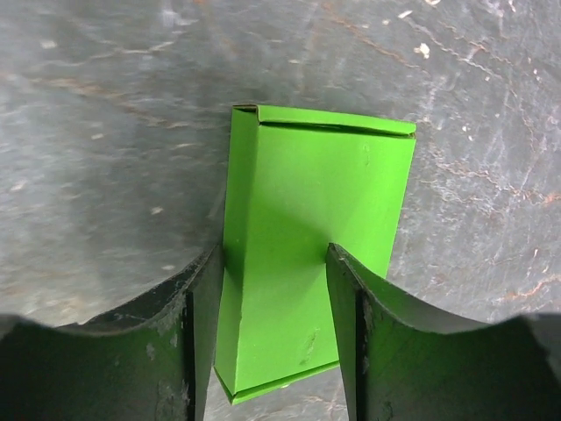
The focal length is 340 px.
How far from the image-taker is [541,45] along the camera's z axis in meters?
0.23

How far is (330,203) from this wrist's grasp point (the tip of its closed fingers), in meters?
0.03

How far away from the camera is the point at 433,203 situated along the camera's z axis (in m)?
0.22

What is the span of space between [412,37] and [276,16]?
3.08 inches

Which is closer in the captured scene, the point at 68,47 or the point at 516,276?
the point at 68,47

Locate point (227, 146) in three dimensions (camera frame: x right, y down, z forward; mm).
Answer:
(-21, -26, 140)

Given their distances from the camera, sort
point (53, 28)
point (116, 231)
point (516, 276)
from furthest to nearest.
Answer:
point (516, 276), point (116, 231), point (53, 28)

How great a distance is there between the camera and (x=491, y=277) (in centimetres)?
30.0

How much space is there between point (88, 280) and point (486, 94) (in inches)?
9.58

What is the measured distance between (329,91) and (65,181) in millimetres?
113

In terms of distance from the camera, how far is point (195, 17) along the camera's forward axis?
119 mm

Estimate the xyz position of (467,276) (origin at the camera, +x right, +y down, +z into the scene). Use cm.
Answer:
(15.4, 5.4, 27.8)

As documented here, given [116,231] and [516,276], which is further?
[516,276]

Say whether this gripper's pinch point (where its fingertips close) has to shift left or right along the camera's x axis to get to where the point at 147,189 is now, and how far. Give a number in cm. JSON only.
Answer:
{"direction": "left", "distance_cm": 4.7}

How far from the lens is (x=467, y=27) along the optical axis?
7.39 inches

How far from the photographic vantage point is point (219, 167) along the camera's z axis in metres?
0.14

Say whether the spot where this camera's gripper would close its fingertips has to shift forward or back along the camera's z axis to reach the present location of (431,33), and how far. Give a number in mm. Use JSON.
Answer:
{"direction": "forward", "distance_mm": 27}

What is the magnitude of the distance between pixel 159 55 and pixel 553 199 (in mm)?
360

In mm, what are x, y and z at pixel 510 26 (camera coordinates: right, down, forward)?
(141, -112, 206)

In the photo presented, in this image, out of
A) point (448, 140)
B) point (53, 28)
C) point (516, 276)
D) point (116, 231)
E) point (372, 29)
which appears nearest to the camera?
point (53, 28)

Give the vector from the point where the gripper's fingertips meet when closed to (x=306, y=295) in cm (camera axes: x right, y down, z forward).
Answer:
(1.4, 1.9, 0.4)

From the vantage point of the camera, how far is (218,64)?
128 mm

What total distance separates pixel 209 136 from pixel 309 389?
0.17m

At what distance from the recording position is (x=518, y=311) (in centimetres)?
36.1

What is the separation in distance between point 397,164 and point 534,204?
222 millimetres

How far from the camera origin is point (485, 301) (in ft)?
1.02
